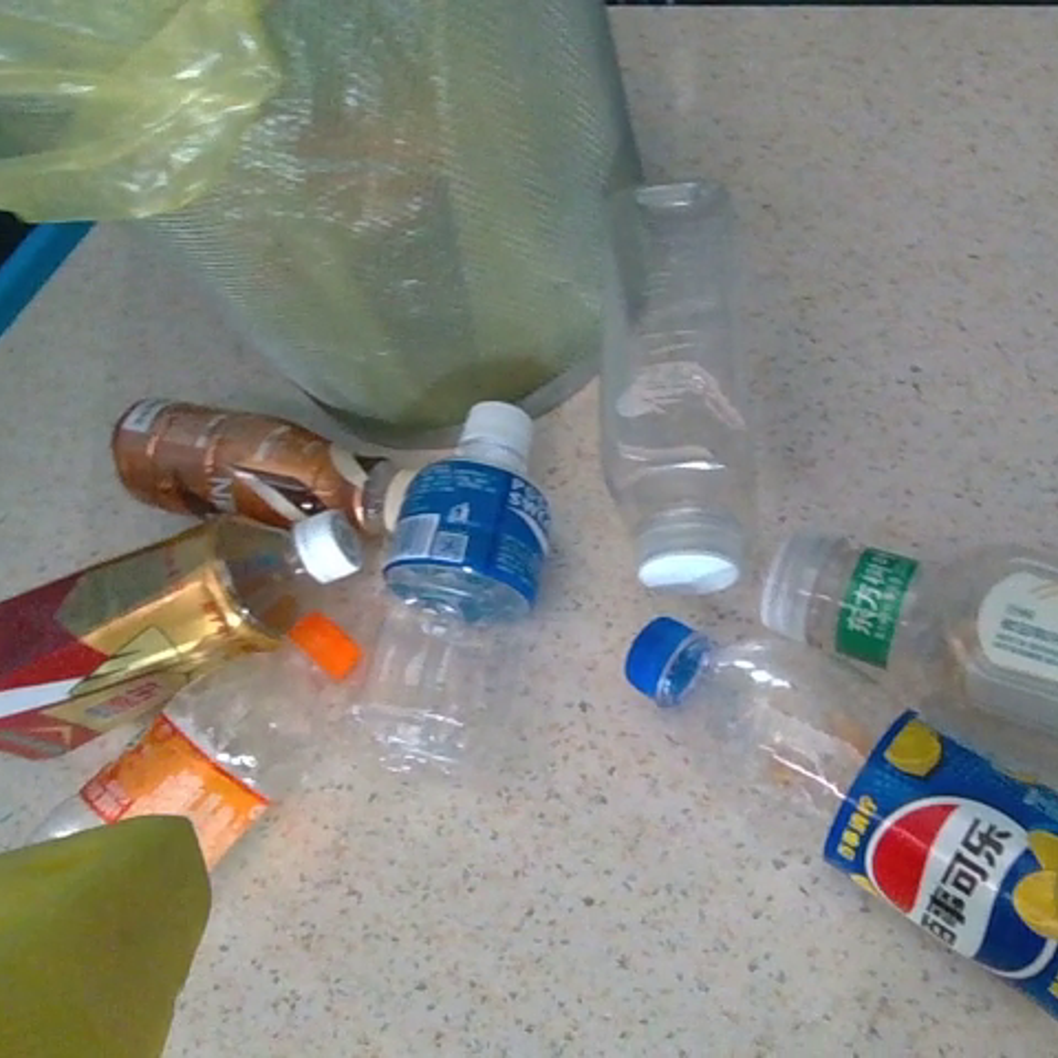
**Compute the real length of the white-labelled bottle at 679,430.
[A] 44.1 cm
[B] 17.0 cm
[C] 10.5 cm
[D] 27.4 cm**
B

**What is the true 3D distance from the brown-labelled bottle at 199,461 to the blue-labelled bottle at 944,836?
[A] 7.7 cm
[B] 16.4 cm
[C] 34.8 cm
[D] 74.0 cm**
C

**Tell me how wide the white-labelled bottle at 679,430 is.
[A] 5.2 cm
[B] 3.2 cm**
A

